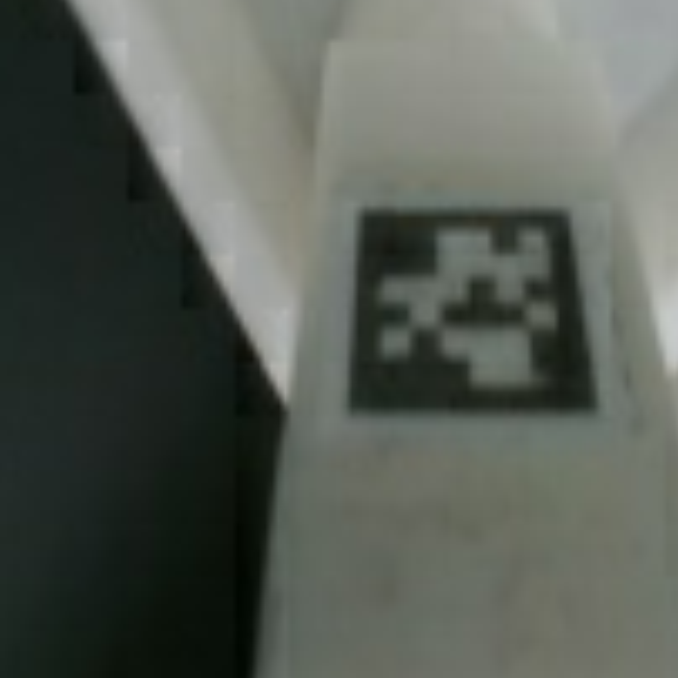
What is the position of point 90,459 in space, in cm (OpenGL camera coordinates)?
(-4.0, -1.1, -17.5)

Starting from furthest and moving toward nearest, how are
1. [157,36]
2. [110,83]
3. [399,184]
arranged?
[110,83] → [157,36] → [399,184]

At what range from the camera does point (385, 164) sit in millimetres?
97

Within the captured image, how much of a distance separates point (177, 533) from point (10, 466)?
2.7cm

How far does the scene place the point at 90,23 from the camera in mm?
126

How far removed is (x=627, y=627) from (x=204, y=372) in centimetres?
11.1

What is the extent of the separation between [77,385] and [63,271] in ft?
0.04

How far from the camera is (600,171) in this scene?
0.313 feet

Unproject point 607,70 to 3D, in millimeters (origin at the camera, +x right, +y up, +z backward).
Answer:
(39, 22, -152)

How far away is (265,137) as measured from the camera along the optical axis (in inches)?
5.65

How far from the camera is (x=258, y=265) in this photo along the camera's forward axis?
0.13 m

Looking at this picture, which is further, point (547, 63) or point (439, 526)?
point (547, 63)

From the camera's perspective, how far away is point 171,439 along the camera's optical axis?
174 mm

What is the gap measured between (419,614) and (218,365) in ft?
0.34

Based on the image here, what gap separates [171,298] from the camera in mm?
166

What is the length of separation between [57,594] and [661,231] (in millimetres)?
105

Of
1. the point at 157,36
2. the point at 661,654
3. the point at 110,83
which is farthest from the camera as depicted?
the point at 110,83

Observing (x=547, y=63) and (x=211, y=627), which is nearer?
(x=547, y=63)

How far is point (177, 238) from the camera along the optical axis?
163 millimetres

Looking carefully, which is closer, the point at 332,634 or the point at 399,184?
the point at 332,634

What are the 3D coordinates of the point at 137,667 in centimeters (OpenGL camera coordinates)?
(-3.5, -3.2, -18.8)

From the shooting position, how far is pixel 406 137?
100 mm
